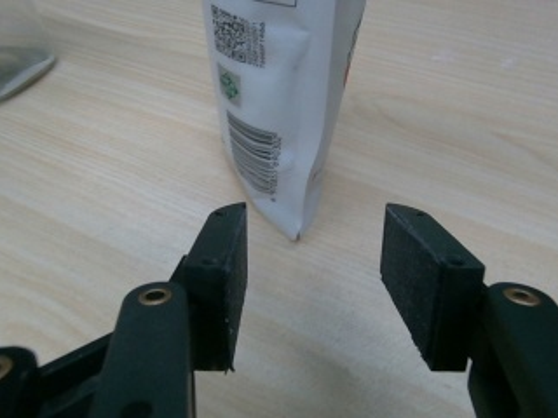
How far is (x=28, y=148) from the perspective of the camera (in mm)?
196

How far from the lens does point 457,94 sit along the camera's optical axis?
0.231 meters

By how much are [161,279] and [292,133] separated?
0.250 ft

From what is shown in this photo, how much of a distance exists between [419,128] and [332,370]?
0.470ft

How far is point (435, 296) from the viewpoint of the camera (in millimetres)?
73

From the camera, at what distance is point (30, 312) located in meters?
0.140

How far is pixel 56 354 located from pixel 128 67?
18.6 cm

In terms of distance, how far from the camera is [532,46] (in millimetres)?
271

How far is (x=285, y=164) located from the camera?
142 millimetres

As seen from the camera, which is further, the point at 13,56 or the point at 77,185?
the point at 13,56

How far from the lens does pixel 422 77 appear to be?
24.2 cm

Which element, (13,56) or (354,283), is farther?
(13,56)

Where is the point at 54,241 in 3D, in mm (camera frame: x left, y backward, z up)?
(94, -160, -14)

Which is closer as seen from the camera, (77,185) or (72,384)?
(72,384)

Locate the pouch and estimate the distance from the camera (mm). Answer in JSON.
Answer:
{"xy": [285, 96], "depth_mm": 122}

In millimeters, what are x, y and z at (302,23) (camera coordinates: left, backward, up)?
(-7, -106, 52)

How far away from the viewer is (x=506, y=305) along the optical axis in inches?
2.55

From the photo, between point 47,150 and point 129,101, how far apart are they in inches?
2.09
